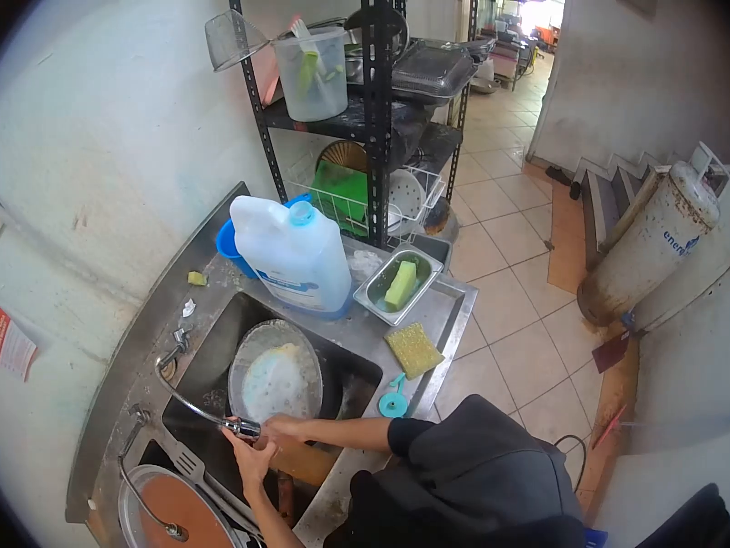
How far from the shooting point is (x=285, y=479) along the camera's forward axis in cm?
51.0

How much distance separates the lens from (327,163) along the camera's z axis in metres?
0.996

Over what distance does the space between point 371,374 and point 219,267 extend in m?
0.578

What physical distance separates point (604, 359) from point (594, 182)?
148.3 cm

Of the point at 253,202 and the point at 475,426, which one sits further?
the point at 253,202

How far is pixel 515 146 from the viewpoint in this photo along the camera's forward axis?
232.1 centimetres

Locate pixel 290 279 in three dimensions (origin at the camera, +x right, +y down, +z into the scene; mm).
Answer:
(-133, 10, 493)

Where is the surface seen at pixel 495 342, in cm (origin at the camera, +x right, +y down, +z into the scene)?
(70.3, 37.0, 137.6)

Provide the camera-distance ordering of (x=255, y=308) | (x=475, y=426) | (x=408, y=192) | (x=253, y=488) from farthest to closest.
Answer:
(x=408, y=192)
(x=255, y=308)
(x=253, y=488)
(x=475, y=426)

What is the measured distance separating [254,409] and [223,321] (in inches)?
11.67

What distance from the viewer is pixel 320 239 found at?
0.433 meters

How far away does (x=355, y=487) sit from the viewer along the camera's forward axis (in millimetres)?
311

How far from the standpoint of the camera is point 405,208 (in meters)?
0.939

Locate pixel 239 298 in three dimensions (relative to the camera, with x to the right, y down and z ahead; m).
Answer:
(-0.351, 0.068, 0.731)

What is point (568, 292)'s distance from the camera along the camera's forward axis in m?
1.455

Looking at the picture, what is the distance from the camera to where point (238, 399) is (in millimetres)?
752

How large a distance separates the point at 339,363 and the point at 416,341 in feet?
1.225

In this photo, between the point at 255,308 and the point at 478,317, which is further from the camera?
the point at 478,317

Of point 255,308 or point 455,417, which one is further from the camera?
point 255,308

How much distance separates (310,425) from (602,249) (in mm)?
1890

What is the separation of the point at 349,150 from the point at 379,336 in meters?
0.669

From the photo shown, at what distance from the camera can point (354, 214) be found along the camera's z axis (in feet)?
3.124

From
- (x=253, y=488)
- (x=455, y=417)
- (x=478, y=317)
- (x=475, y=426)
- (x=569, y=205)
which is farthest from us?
(x=569, y=205)
